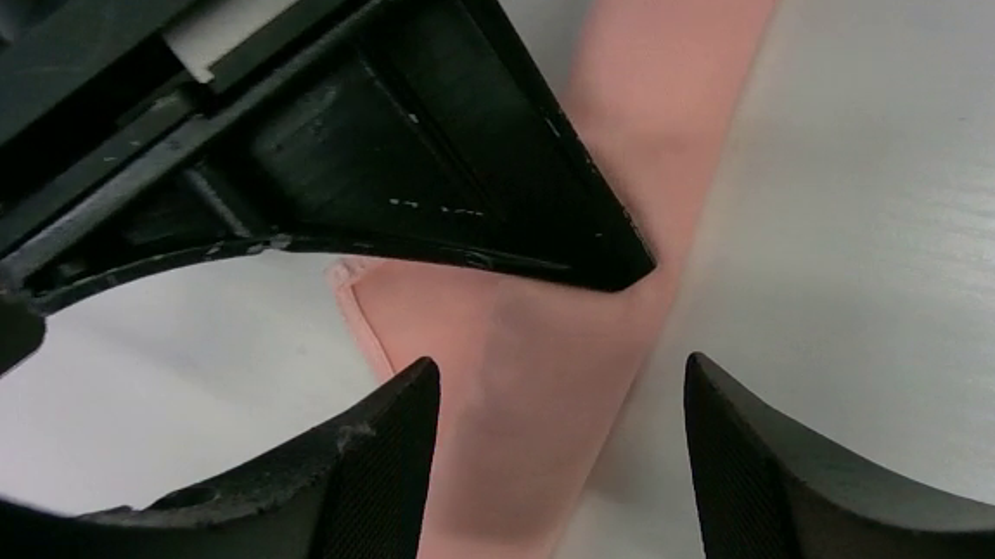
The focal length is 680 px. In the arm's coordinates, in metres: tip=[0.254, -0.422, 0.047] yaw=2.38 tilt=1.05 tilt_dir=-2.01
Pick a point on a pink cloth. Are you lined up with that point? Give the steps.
Pink cloth: pixel (540, 360)
Where the gripper would land if lowered vertically: (600, 367)
Error right in the image ≈ -0.014 m
Error up in the image ≈ 0.002 m
Image right, in the arm's axes = (cos(yaw), sin(yaw)) = (cos(2.38), sin(2.38)) = (-0.724, 0.690)
Image up, in the arm's axes = (-sin(yaw), cos(yaw)) = (-0.690, -0.724)
Move = error right × image right + error up × image up = -0.014 × (-0.724, 0.690) + 0.002 × (-0.690, -0.724) = (0.009, -0.011) m
Target = tip + move = (0.254, -0.422) + (0.009, -0.011) = (0.263, -0.433) m
Distance to move = √(0.009² + (-0.011)²) = 0.014 m
Lined up (within 0.02 m)? 0.014 < 0.02, so yes
